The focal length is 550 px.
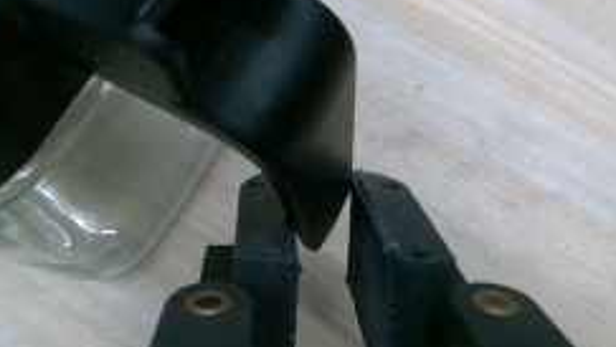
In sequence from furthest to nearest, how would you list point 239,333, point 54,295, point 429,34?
point 429,34
point 54,295
point 239,333

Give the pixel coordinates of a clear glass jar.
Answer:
(100, 193)

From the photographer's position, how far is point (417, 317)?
0.08 meters

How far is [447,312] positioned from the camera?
2.90 inches

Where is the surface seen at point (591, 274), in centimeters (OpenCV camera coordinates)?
(6.4, 2.3, 12.9)

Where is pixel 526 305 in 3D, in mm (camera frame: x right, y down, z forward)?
(28, 17, 72)

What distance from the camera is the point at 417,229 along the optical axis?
0.08 m

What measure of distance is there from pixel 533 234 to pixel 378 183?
54 millimetres

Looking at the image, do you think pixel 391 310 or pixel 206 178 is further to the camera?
pixel 206 178

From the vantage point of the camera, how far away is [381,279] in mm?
80

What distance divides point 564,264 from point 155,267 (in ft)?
0.31

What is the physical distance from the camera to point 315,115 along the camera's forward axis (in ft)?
0.22

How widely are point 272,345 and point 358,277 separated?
0.076 ft

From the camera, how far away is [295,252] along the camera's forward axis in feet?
0.25

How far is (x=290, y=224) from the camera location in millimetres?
83

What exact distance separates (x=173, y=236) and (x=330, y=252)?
0.120ft

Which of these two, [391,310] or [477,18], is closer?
[391,310]

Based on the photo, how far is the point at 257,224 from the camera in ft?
0.27
